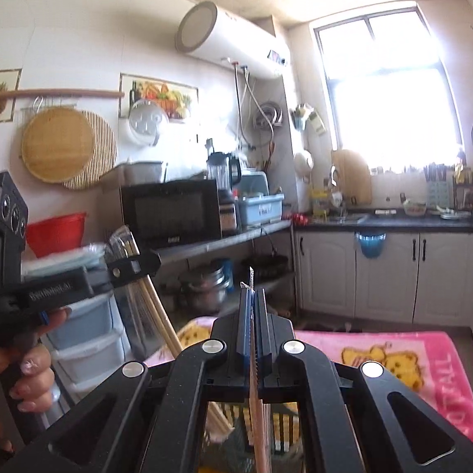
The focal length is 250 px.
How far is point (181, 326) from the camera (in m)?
1.06
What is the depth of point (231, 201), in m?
1.29
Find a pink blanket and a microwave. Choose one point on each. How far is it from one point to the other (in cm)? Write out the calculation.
Pink blanket: at (424, 360), depth: about 44.7 cm
Microwave: at (174, 213), depth: about 95.1 cm
Offset across the image: about 80.9 cm
Depth offset = 95.1 - 44.7 = 50.4 cm
Distance = sqrt(offset across the image^2 + depth offset^2) = sqrt(80.9^2 + 50.4^2) = 95.3 cm
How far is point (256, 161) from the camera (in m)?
2.00
